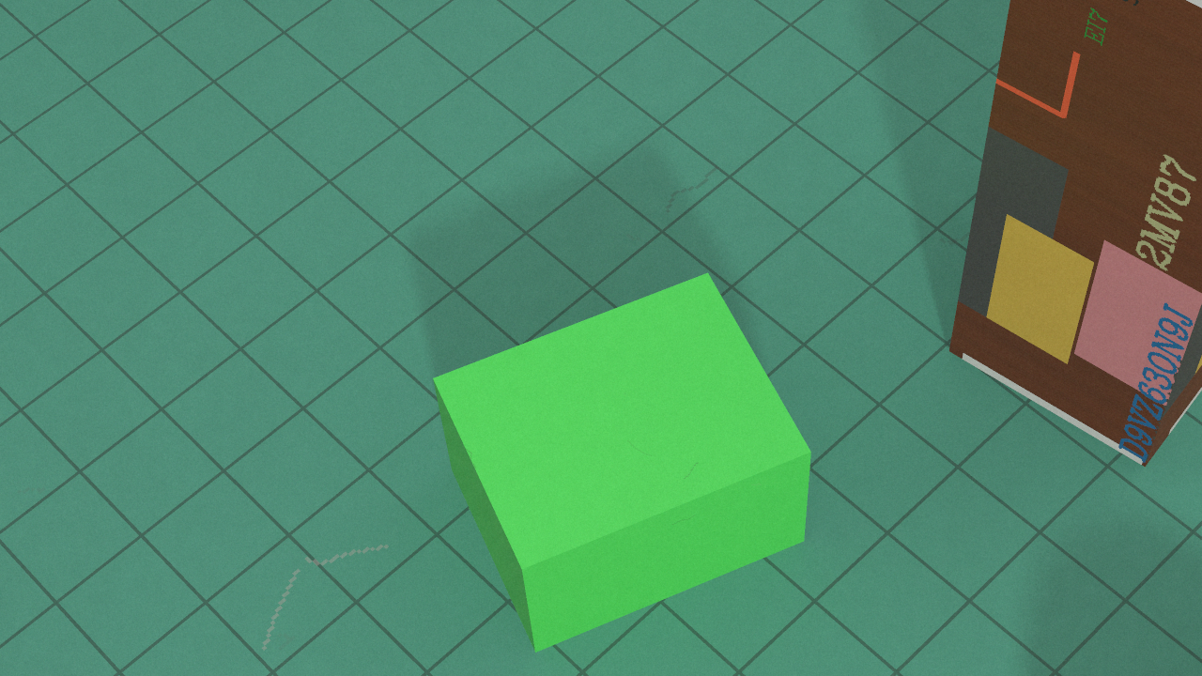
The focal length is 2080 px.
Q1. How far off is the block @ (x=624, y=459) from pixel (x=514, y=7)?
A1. about 4.5 inches

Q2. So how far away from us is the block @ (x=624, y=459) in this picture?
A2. about 11.5 inches

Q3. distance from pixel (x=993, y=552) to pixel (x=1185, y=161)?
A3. about 2.9 inches

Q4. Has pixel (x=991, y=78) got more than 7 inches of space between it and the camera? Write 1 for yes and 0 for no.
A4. 1

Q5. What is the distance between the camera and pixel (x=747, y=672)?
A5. about 11.9 inches

